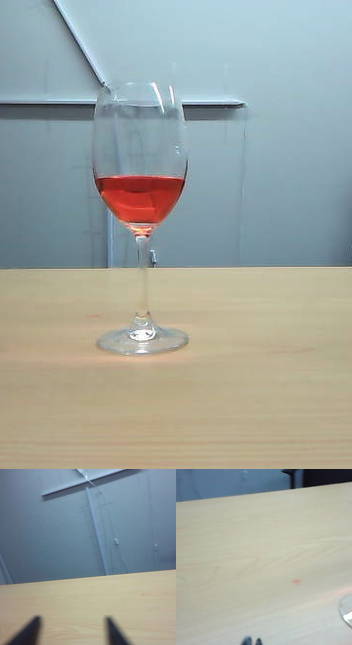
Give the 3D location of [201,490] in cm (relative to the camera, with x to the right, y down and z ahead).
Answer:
(-48.9, -51.7, 175.0)

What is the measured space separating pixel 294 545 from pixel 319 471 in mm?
1489

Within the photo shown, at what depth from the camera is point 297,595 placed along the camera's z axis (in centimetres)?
31.3

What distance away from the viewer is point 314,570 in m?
0.36

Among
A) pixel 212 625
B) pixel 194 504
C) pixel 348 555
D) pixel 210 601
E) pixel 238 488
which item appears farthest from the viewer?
pixel 238 488

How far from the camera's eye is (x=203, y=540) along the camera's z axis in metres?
0.46

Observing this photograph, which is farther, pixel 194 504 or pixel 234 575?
pixel 194 504

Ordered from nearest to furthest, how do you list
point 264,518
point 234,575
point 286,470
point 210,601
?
point 210,601, point 234,575, point 264,518, point 286,470

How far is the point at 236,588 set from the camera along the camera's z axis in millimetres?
330

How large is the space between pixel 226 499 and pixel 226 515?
0.12 m

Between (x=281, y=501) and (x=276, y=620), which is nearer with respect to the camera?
(x=276, y=620)

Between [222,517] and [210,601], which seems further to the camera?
[222,517]

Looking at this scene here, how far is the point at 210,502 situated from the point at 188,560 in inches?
11.98

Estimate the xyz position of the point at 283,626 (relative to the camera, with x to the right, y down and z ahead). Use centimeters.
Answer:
(2.4, 8.5, 26.8)

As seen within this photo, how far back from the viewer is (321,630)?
26.1 cm

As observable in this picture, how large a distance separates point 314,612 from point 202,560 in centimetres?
21.8

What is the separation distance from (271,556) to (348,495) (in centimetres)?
43.3

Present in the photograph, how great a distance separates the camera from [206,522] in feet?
1.74

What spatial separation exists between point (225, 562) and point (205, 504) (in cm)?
31.4

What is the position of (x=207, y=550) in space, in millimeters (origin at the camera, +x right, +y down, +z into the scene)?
(-107, -12, 423)

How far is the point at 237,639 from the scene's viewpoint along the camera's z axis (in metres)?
0.26

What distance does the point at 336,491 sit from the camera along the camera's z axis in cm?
72.7

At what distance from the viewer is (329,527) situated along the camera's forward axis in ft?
1.64
